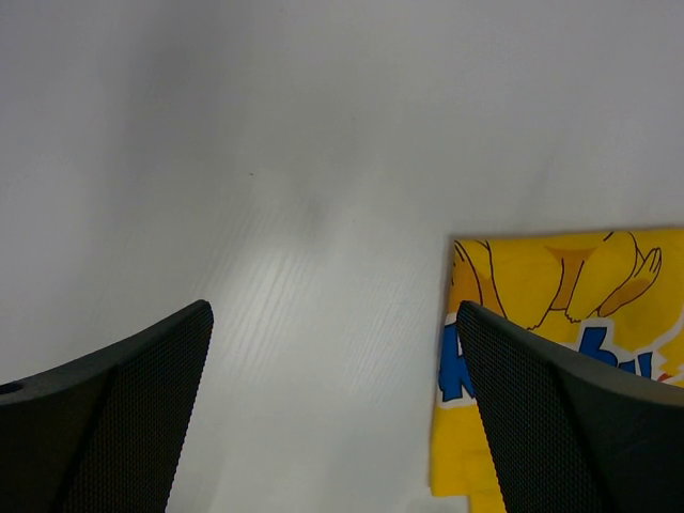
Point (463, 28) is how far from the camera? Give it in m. 0.305 metres
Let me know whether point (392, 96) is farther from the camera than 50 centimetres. no
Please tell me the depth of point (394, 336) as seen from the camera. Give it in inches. 13.6 inches
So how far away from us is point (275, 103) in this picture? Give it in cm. 28.9 centimetres
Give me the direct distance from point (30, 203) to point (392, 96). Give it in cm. 25.6 centimetres
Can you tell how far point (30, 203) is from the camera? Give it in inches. 10.6 inches
